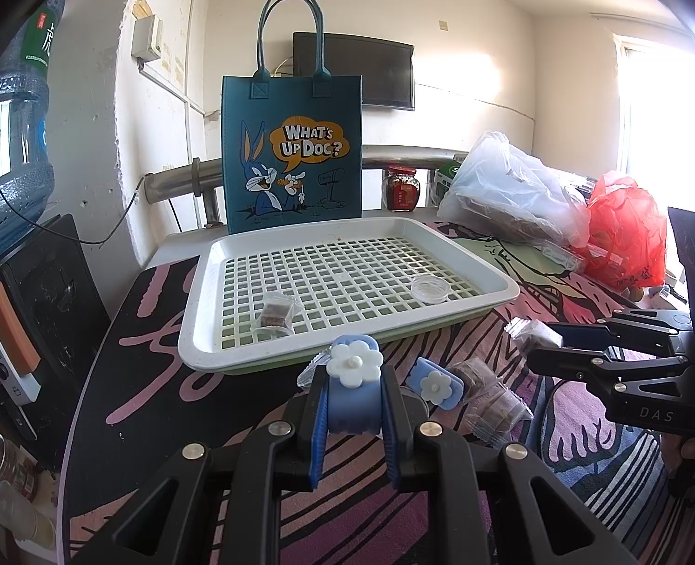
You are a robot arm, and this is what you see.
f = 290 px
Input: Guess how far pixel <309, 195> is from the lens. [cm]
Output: That's 51.4 cm.
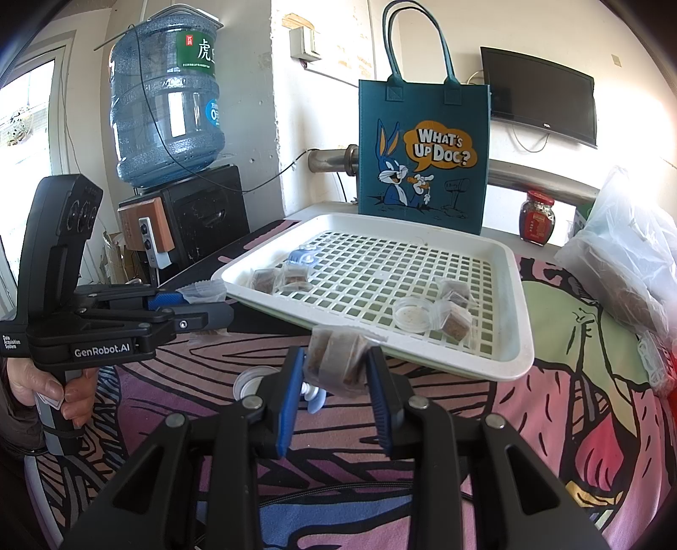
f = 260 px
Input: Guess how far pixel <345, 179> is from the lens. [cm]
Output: That's 79.8 cm.
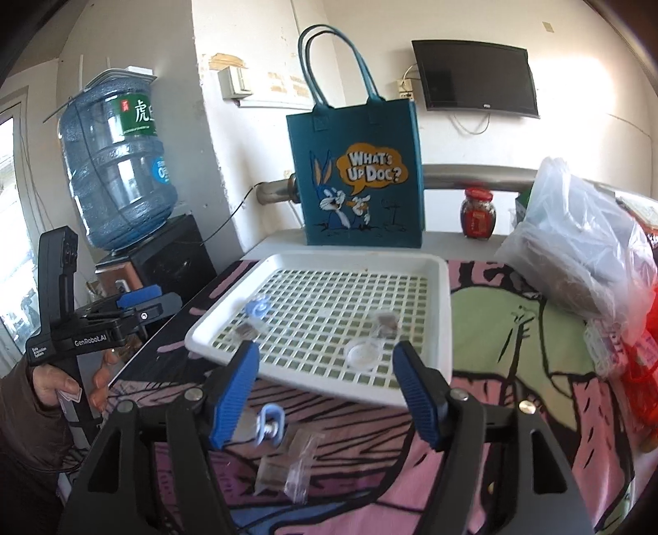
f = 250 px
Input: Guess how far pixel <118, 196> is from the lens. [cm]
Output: That's 35.6 cm.
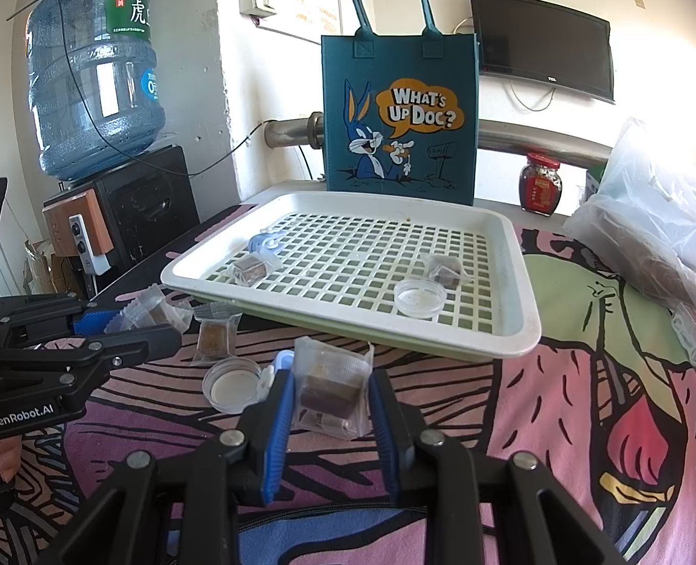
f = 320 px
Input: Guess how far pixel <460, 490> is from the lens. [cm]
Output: That's 5.5 cm.
